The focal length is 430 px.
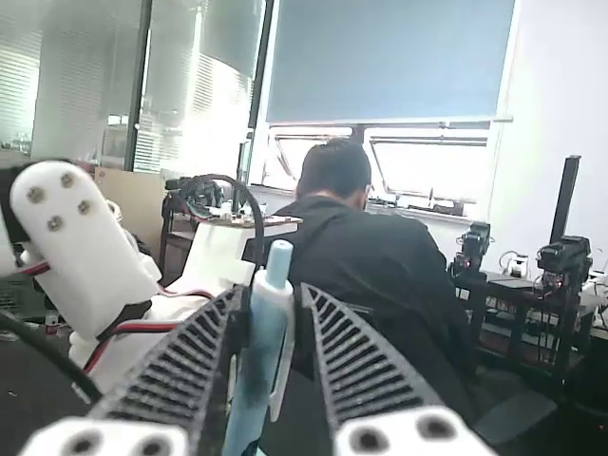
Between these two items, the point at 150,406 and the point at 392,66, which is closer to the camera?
the point at 150,406

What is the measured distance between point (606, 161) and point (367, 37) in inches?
53.68

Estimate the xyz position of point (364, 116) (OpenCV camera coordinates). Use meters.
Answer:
(0.364, -0.596, 2.385)

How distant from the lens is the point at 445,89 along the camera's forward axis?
2.079 meters

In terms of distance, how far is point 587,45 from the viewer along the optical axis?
1.687 m

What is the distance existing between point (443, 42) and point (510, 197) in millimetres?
833

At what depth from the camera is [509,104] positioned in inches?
73.87

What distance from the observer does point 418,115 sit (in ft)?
7.093

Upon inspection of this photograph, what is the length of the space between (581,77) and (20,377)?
2.017 metres

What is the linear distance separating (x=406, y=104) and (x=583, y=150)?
2.752 ft

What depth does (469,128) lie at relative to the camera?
1.954 metres

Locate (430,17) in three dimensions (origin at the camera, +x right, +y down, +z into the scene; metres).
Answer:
(0.657, -1.027, 2.150)

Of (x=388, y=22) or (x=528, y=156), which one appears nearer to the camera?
(x=528, y=156)

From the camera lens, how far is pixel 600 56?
5.416 ft

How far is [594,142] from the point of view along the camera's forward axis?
165.0cm

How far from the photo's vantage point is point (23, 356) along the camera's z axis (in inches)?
20.99

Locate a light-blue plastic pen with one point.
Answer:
(257, 351)

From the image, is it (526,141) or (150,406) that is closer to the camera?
(150,406)
